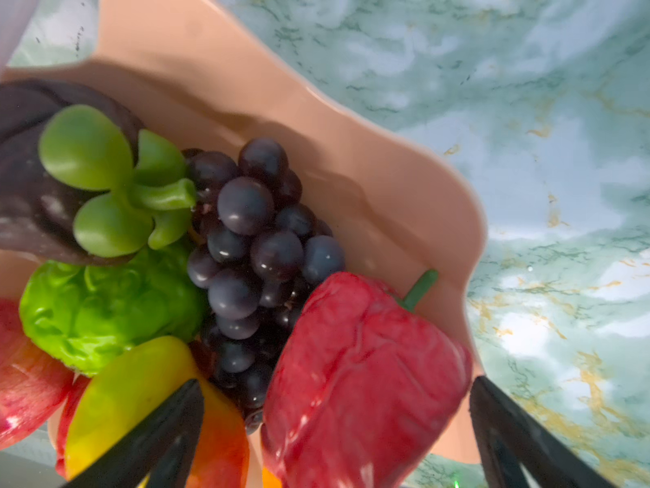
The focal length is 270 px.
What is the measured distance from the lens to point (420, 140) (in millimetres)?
130

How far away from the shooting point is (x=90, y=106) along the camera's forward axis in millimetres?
78

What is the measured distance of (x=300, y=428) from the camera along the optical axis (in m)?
0.082

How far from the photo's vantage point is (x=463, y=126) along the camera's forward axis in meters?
0.124

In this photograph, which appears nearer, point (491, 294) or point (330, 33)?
point (330, 33)

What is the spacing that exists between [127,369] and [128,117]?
0.248 feet

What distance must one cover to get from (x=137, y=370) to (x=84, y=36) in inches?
6.35

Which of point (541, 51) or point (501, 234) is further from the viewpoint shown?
point (501, 234)

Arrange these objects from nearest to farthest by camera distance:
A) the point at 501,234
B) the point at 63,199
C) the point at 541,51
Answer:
the point at 63,199, the point at 541,51, the point at 501,234

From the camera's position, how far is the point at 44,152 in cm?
7.1

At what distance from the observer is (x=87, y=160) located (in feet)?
0.237

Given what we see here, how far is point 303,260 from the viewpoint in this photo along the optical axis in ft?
0.324

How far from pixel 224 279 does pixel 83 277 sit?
59 mm

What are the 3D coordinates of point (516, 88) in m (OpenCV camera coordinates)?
(0.084, -0.065, 0.115)

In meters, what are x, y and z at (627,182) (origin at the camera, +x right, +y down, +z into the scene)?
(0.141, -0.027, 0.120)

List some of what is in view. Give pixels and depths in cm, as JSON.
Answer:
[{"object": "green fruit", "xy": [100, 304], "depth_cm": 10.7}, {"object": "red strawberry", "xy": [362, 358], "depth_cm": 8.1}]

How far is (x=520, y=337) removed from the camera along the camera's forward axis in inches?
6.27

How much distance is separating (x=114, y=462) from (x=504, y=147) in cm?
16.8
